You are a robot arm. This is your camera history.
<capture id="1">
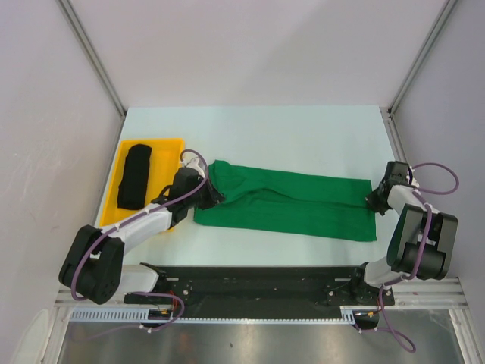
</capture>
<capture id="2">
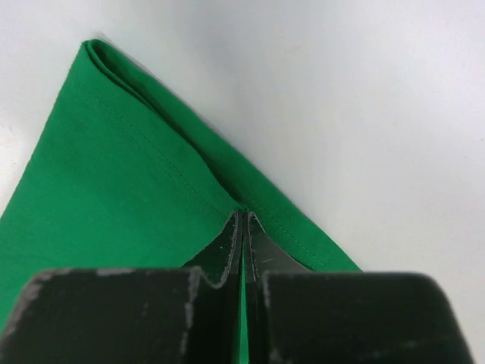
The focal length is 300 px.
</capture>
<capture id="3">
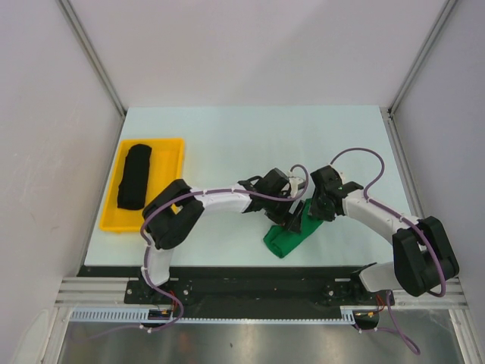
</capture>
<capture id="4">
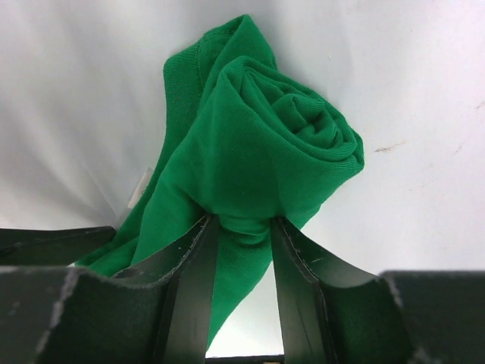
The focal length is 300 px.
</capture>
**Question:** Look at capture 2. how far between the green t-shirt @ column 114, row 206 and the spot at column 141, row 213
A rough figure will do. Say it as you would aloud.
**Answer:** seventeen millimetres

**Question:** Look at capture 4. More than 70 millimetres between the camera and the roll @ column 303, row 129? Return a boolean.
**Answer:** true

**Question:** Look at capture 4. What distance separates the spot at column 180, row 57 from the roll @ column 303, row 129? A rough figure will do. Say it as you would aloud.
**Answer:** sixty-eight millimetres

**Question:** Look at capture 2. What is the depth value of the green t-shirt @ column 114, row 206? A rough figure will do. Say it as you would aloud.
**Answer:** one hundred seventy-nine millimetres

